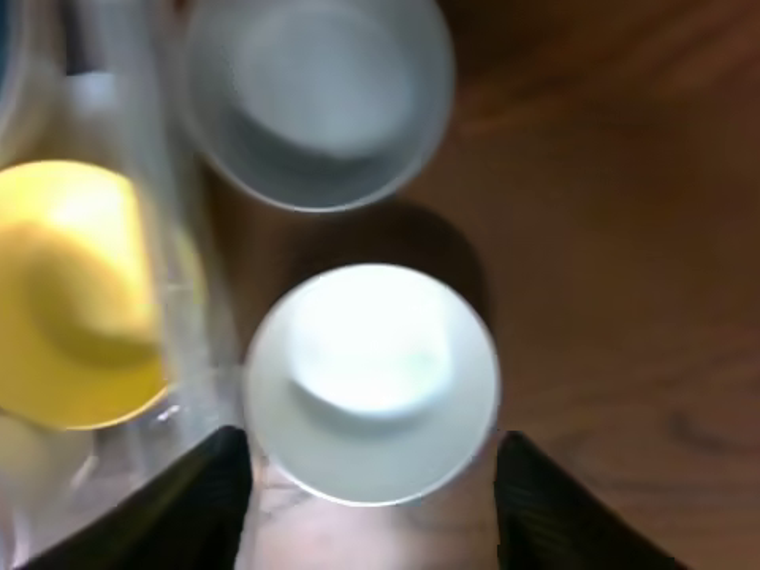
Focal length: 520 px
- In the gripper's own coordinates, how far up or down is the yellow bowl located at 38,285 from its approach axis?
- 3.8 centimetres down.
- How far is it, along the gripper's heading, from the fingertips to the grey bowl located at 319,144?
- Approximately 20.6 centimetres.
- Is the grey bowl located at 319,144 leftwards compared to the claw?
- Yes.
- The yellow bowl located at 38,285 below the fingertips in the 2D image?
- No.
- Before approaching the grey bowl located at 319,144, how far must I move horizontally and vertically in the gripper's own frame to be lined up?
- 2.6 centimetres left / 2.5 centimetres up.
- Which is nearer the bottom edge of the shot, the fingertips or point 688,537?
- Point 688,537.
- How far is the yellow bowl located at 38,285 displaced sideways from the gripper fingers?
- 16.8 centimetres left.
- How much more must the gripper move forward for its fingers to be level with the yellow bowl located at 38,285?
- Approximately 16.3 centimetres.
